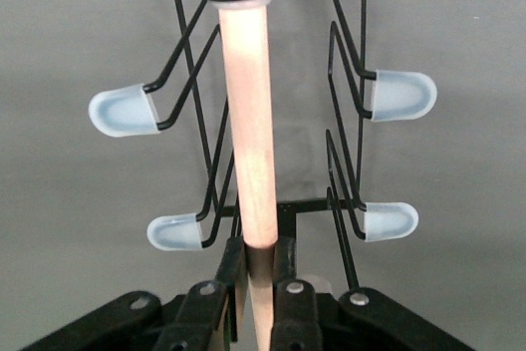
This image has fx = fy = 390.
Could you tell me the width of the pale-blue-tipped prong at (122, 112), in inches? approximately 0.8 inches
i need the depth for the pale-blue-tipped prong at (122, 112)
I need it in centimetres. approximately 12.5 centimetres
